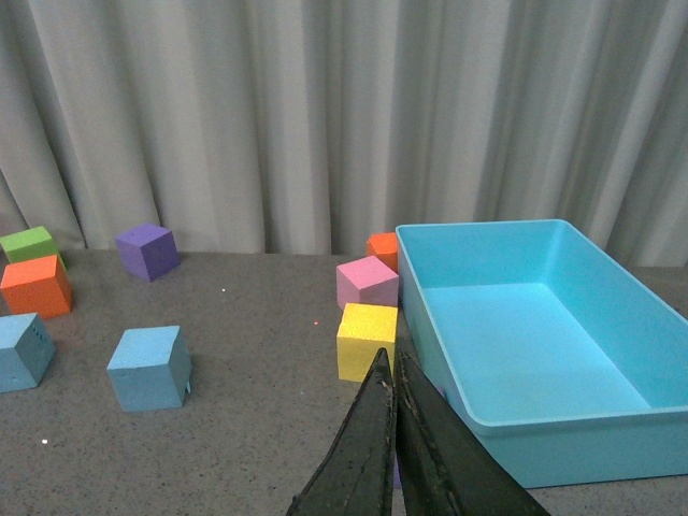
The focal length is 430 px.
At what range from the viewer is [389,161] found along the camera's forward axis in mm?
649

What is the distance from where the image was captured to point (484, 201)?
67.3cm

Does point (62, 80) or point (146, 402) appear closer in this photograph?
point (146, 402)

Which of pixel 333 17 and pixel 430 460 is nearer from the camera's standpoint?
pixel 430 460

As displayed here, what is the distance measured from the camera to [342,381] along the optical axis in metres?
0.467

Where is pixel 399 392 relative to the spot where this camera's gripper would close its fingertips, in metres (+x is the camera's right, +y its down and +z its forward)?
(0.003, 0.003, -0.018)

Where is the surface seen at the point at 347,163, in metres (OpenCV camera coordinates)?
(0.005, -0.158, 0.683)

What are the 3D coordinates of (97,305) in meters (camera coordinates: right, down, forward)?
(-0.345, 0.059, 0.592)

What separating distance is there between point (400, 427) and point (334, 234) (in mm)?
665

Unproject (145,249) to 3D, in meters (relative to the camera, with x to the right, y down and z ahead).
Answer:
(-0.290, -0.020, 0.623)

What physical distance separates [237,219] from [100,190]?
0.211m

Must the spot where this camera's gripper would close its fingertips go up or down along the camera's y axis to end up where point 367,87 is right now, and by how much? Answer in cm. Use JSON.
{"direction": "up", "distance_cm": 27.5}

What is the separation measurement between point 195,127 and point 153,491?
0.465 meters

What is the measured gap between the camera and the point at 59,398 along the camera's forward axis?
450 mm

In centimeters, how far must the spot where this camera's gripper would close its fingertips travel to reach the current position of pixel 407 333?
44.4

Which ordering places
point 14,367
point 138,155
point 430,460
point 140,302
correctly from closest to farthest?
point 430,460 < point 14,367 < point 140,302 < point 138,155

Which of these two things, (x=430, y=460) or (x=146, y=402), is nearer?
(x=430, y=460)

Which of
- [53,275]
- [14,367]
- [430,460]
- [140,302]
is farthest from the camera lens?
[140,302]

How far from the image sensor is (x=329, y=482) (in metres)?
0.062

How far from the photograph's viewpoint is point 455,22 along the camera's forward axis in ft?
1.893

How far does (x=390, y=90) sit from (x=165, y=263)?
0.423 meters

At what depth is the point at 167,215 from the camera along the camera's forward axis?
723 mm

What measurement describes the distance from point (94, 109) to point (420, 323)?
528 mm

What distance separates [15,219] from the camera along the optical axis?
2.302 ft

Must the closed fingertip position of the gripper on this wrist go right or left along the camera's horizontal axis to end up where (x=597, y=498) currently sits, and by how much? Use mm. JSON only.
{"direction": "right", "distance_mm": 200}

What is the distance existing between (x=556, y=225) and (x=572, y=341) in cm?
16.4

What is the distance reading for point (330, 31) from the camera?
1.916ft
